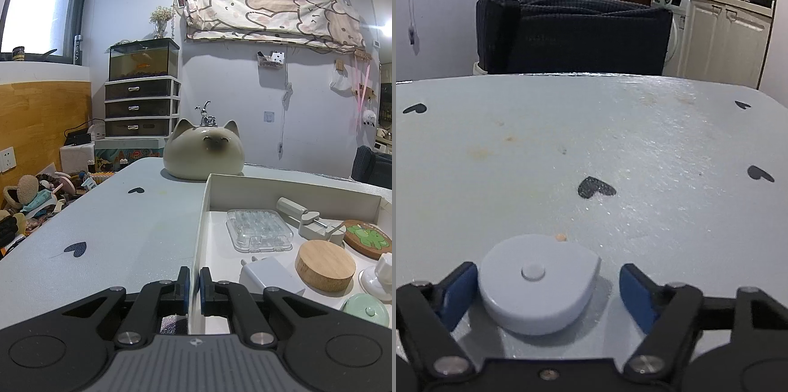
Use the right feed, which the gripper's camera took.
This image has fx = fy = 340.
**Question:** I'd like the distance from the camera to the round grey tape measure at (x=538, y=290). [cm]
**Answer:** 14.4 cm.

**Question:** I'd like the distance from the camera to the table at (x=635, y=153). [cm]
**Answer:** 27.6 cm.

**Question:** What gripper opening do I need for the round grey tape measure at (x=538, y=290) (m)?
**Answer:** 0.053 m.

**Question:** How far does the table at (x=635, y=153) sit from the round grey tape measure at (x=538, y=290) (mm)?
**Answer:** 169 mm.

